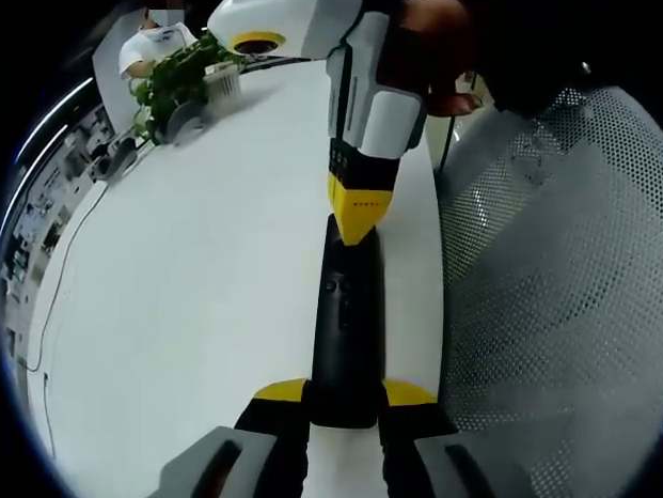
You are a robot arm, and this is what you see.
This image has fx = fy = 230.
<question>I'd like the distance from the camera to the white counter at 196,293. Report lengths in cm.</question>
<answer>16.1</answer>
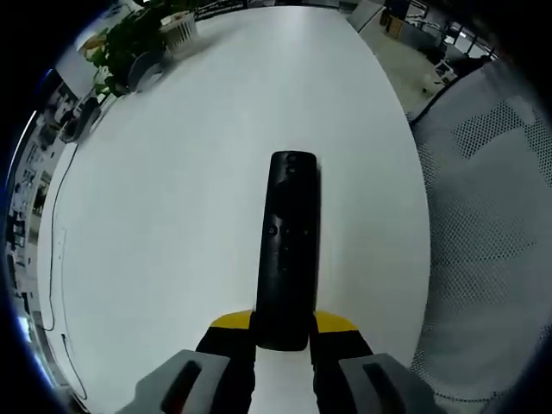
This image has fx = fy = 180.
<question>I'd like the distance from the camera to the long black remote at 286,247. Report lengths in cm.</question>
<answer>11.4</answer>
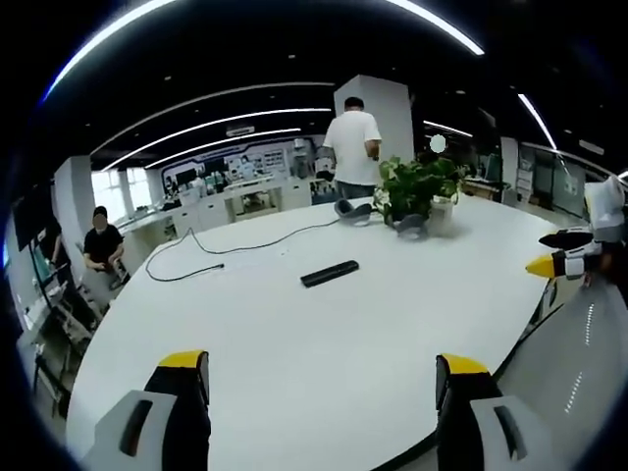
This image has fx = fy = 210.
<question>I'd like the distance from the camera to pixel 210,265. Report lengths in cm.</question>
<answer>62.2</answer>
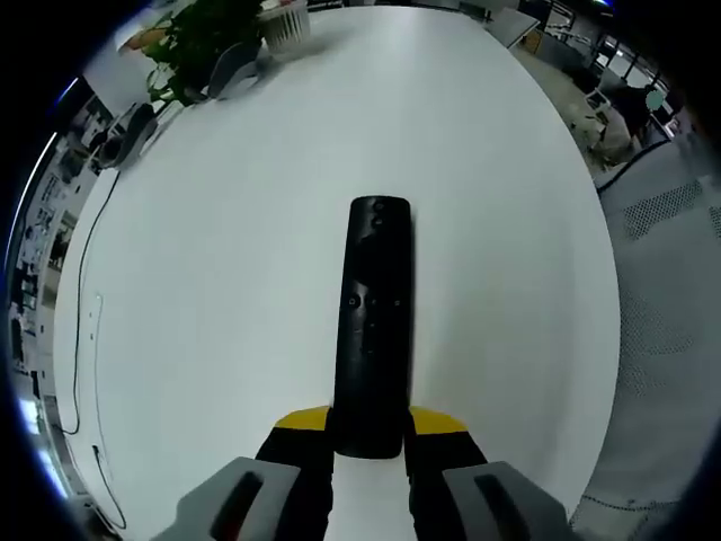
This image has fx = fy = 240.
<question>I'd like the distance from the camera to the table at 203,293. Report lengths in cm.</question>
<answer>14.5</answer>
